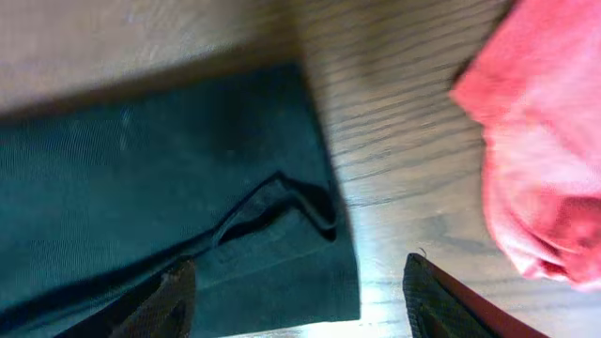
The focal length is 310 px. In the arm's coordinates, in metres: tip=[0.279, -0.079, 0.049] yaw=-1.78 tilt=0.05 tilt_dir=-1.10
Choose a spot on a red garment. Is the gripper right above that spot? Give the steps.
Red garment: at (544, 161)
Spot straight below the gripper: (292, 187)
Offset right in the image ≈ 0.121 m
Offset up in the image ≈ 0.017 m
Image right, in the arm's axes = (cos(yaw), sin(yaw)) = (cos(-1.78), sin(-1.78)) = (-0.208, -0.978)
Image up, in the arm's axes = (-sin(yaw), cos(yaw)) = (0.978, -0.208)
Move = offset right × image right + offset up × image up = 0.121 × (-0.208, -0.978) + 0.017 × (0.978, -0.208) = (-0.009, -0.122) m
New position = tip + move = (0.279, -0.079) + (-0.009, -0.122) = (0.270, -0.201) m
Length of the move = √((-0.009)² + (-0.122)²) = 0.122 m
Lined up (within 0.02 m)? 0.122 ≥ 0.02, so no
